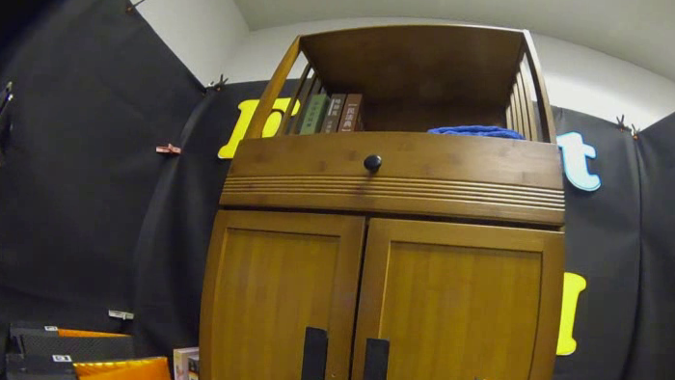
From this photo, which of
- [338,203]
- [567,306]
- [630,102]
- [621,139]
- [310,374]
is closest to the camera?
[310,374]

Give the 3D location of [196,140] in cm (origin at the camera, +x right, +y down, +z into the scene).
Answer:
(-62.7, -26.8, 125.4)

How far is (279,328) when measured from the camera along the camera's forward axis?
1.354 ft

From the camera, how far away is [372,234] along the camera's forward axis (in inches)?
16.73

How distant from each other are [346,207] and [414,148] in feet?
0.498

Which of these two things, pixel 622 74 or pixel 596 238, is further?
pixel 622 74

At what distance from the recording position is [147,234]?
101.5 centimetres

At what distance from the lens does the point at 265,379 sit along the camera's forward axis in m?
0.385

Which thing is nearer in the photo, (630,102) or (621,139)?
(621,139)

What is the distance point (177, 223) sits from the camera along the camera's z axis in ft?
3.578

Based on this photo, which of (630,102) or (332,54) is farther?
(630,102)

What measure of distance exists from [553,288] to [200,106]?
1562 millimetres

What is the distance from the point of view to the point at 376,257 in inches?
16.09

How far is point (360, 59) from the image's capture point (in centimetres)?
87.3

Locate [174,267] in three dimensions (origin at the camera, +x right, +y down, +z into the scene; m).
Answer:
(-0.643, 0.293, 1.036)

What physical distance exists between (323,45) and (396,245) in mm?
746

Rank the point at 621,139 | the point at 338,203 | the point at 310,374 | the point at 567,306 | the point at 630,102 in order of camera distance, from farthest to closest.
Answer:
the point at 630,102
the point at 621,139
the point at 567,306
the point at 338,203
the point at 310,374

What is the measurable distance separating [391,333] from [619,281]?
3.401 ft

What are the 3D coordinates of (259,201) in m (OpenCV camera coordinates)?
(-0.132, 0.017, 0.512)

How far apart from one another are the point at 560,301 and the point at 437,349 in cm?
18.3

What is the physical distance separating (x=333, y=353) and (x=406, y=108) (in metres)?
0.896

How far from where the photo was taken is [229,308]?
0.450 meters

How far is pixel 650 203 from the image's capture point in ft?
2.491
